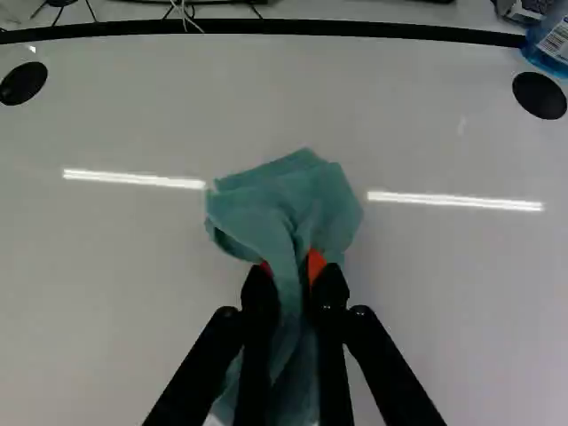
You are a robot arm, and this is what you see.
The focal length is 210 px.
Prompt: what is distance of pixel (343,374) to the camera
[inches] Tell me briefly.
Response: Depth: 4 inches.

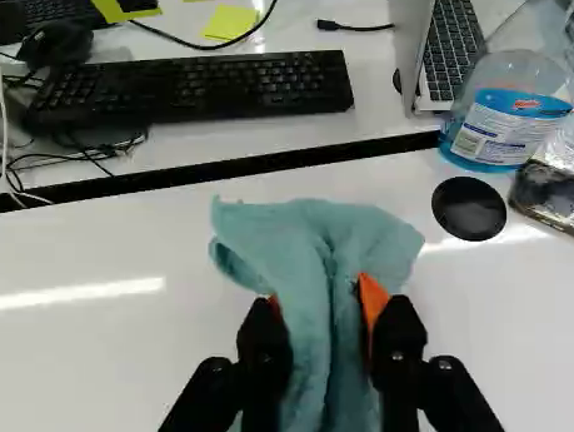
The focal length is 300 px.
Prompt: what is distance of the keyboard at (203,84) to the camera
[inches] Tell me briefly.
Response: Depth: 18 inches.

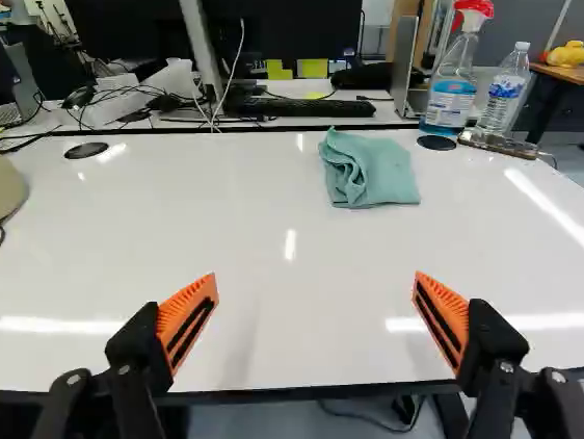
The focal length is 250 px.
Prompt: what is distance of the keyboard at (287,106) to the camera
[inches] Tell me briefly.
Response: Depth: 29 inches.

